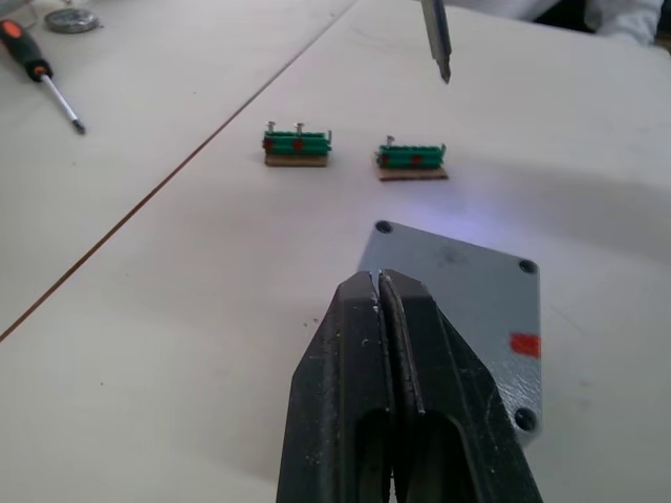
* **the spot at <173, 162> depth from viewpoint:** 287 mm.
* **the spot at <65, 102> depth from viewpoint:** 308 mm.
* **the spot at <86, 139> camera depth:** 295 mm.
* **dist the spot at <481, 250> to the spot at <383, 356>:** 125 mm.
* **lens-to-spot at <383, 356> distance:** 66 mm.
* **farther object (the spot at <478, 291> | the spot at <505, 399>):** The spot at <478, 291>.
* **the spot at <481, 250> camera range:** 177 mm.
